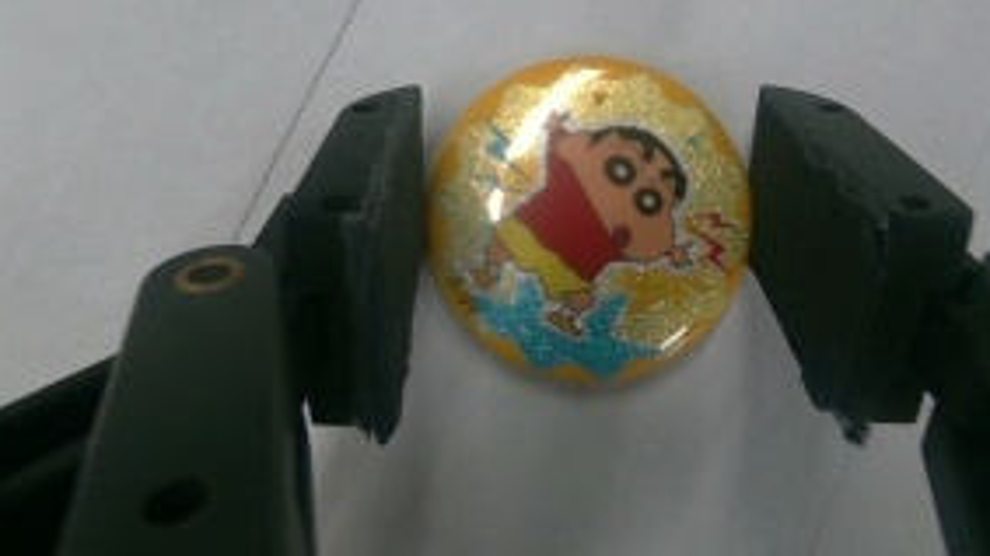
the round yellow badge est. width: 3.9 centimetres.
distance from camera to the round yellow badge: 9.3 centimetres.
